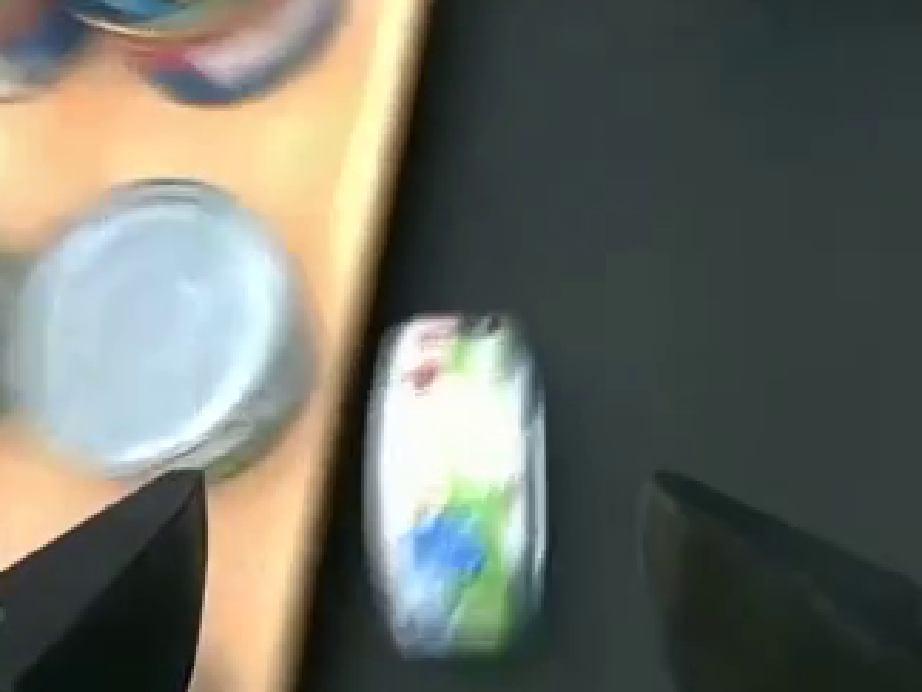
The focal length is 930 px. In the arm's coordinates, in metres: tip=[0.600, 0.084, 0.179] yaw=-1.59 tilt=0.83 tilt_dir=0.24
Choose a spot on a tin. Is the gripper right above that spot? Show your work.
Tin: pixel (453, 522)
Spot straight below the gripper: (544, 683)
Gap right in the picture ≈ -0.013 m
Gap up in the picture ≈ 0.027 m
Picture right, in the arm's axes = (cos(yaw), sin(yaw)) = (cos(-1.59), sin(-1.59)) = (-0.019, -1.000)
Picture up, in the arm's axes = (-sin(yaw), cos(yaw)) = (1.000, -0.019)
Move = gap right · picture right + gap up · picture up = -0.013 · (-0.019, -1.000) + 0.027 · (1.000, -0.019) = (0.027, 0.012) m
Goal = tip + move = (0.600, 0.084) + (0.027, 0.012) = (0.627, 0.096) m
Distance to move = √(0.027² + 0.012²) = 0.030 m
Lined up (within 0.02 m)? 0.030 ≥ 0.02, so no
